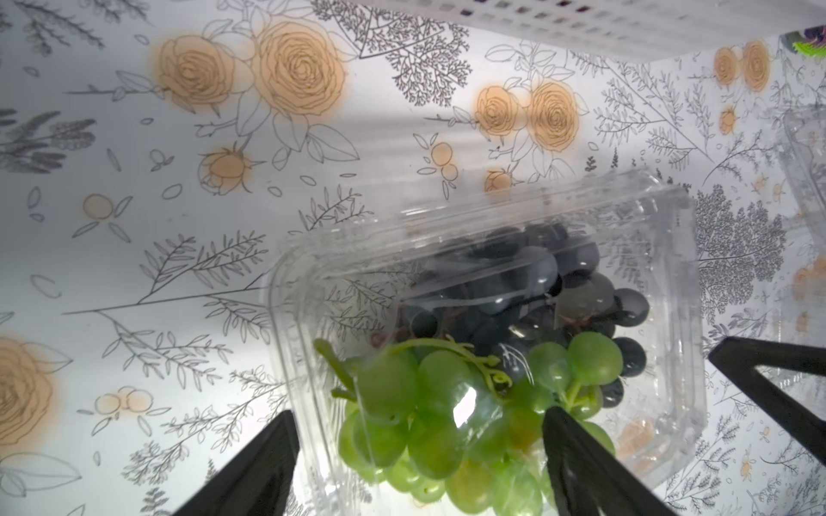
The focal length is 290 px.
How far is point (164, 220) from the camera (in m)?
0.12
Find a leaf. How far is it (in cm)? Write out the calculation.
Position in the image: (254, 110)
Edge pixels: (236, 121), (263, 100)
Size in pixels = sqrt((263 - 236)**2 + (121 - 100)**2) = 34 px
True size ~ 1.5 cm
Depth = focal length * true size / size in pixels = 290 * 1.5 / 34 = 12.8 cm
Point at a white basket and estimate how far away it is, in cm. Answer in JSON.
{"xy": [624, 29], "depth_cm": 14.1}
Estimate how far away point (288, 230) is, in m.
0.14
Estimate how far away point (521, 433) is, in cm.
11.3
